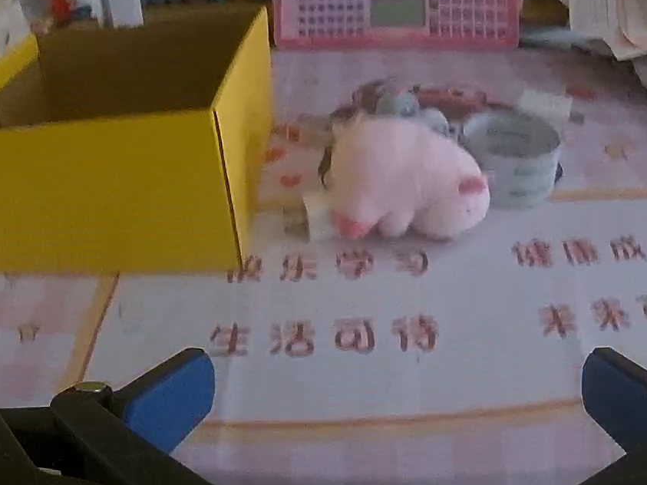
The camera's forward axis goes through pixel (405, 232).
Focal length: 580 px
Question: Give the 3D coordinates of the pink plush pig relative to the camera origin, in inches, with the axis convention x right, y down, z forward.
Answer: (0.3, -0.8, 14.5)

